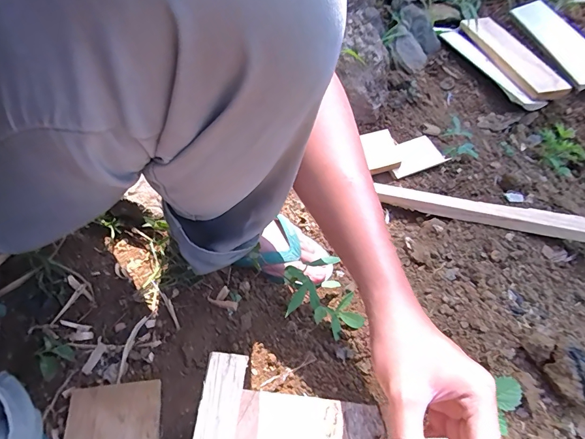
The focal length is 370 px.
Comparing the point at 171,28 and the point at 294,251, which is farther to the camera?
the point at 294,251

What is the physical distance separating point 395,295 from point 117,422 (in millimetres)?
327

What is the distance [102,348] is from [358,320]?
31.2cm

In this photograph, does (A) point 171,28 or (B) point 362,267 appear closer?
(A) point 171,28

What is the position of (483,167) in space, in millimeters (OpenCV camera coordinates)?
(352, -96, 681)

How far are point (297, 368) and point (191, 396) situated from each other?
0.129 meters

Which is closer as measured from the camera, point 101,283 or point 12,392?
point 12,392

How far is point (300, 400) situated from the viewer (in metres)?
0.355

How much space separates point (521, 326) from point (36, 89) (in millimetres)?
477

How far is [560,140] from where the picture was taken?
786 mm

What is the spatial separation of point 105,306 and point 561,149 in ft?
2.988

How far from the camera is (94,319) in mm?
484

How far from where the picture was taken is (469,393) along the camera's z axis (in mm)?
256

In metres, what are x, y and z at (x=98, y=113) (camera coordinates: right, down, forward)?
(-0.078, -0.043, 0.150)

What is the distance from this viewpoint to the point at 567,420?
0.359m

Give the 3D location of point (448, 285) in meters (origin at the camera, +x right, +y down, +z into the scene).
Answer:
(0.196, 0.083, 0.462)

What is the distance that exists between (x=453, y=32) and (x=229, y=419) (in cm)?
120.3

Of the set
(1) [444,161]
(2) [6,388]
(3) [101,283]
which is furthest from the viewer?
(1) [444,161]

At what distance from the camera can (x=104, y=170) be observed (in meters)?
0.185

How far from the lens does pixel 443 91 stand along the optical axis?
0.969m

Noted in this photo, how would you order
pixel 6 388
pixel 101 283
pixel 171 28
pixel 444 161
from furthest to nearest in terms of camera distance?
pixel 444 161 → pixel 101 283 → pixel 6 388 → pixel 171 28

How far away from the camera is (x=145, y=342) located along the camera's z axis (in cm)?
46.8

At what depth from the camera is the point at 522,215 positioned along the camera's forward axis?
0.498m
